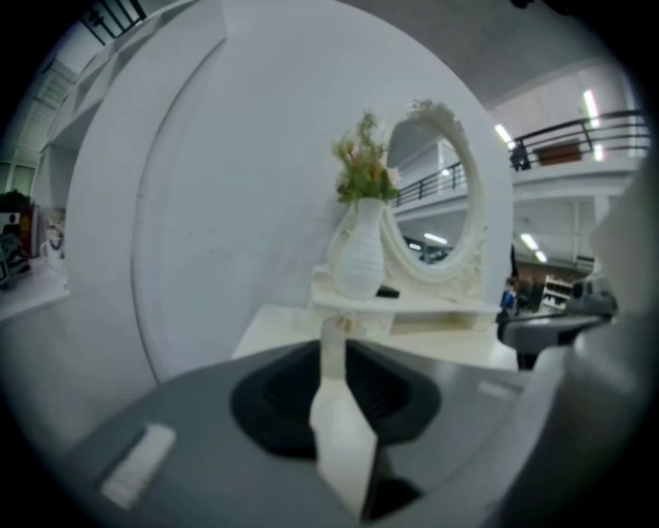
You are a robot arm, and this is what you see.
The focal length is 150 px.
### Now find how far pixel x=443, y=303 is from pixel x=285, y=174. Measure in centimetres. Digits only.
57.4

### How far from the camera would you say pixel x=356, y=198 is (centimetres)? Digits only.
30.2

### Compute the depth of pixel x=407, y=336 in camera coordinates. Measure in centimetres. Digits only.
35.0

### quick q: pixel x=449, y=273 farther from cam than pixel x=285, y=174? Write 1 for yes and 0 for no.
1

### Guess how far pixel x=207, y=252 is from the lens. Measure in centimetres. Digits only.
36.5

